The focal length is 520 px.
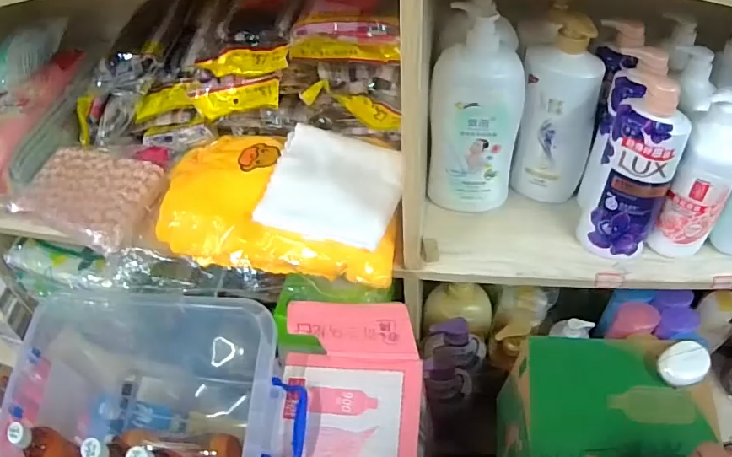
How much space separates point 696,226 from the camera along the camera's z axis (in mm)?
530

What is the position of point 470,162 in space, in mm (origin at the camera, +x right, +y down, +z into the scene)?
(122, -78, 597)

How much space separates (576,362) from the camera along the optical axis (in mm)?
509

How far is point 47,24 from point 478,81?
74.2cm

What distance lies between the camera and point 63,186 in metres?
0.688

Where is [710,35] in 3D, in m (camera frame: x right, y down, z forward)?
(0.474, -0.268, 0.571)

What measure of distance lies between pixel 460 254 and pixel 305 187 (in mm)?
202

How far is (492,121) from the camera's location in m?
0.561

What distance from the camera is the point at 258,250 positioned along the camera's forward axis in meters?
0.591

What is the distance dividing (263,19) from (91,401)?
665 mm

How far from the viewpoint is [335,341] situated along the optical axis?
1.909ft

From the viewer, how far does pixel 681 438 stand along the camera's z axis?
0.441 meters

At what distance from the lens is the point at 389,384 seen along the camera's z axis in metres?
0.564

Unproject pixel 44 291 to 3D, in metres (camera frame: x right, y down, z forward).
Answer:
(-0.573, 0.117, 0.788)

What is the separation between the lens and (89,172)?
0.696 m
